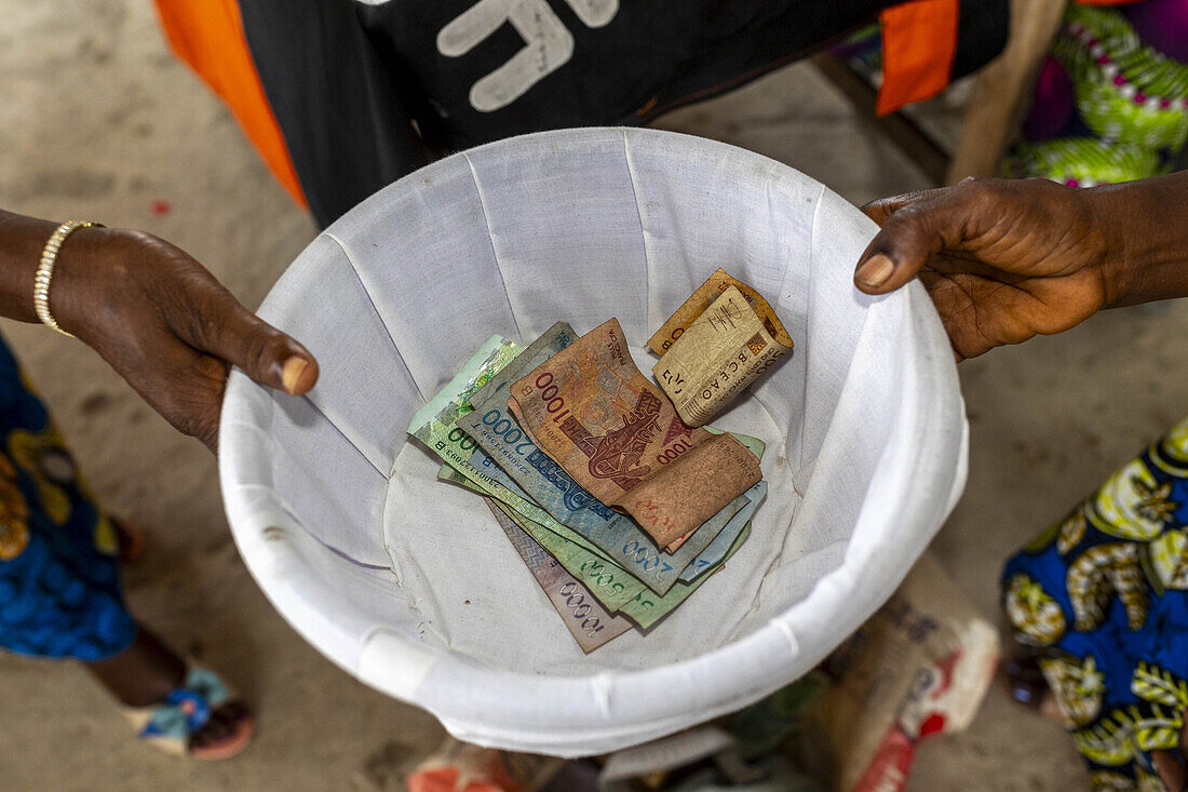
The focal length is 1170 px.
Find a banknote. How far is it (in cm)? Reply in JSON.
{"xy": [642, 601], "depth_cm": 51.8}
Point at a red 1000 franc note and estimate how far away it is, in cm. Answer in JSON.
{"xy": [629, 438], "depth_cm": 55.0}
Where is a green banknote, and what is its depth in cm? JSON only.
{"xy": [566, 553], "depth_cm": 53.1}
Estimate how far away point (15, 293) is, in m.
0.52
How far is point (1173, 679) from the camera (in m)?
0.64
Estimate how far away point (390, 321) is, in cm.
53.5
